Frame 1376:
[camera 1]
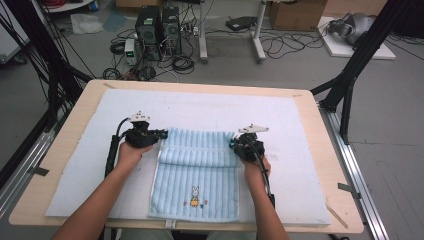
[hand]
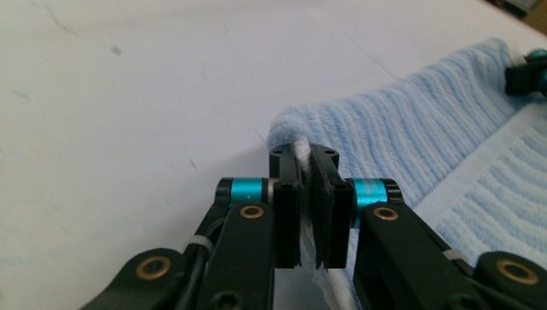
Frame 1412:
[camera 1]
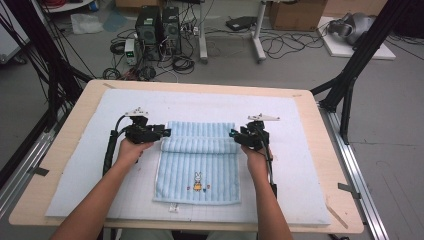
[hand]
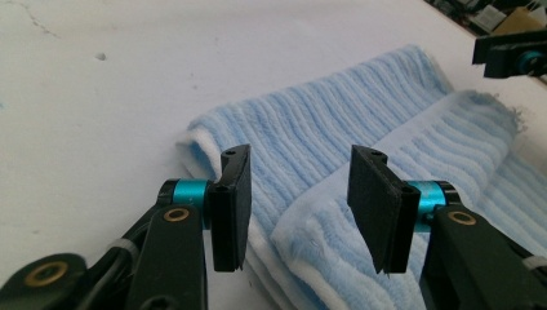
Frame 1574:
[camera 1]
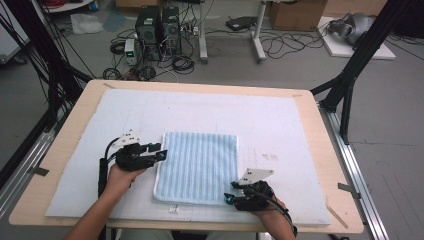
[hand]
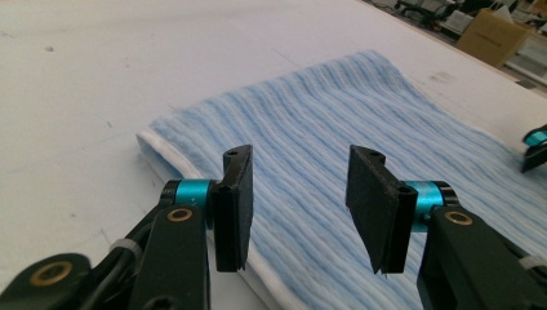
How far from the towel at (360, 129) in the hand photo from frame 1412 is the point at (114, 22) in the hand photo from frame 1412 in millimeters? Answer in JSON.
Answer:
{"estimate_mm": 194}
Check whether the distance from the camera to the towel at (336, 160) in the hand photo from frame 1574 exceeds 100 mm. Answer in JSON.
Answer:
{"estimate": true}
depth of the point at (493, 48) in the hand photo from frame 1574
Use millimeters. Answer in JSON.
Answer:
{"estimate_mm": 2402}
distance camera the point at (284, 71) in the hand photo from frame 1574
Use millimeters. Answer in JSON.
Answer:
{"estimate_mm": 279}
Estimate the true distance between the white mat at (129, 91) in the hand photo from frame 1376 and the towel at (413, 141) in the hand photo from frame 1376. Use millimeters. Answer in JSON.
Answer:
{"estimate_mm": 185}
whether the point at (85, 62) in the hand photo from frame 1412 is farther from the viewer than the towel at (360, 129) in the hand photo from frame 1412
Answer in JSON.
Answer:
{"estimate": false}
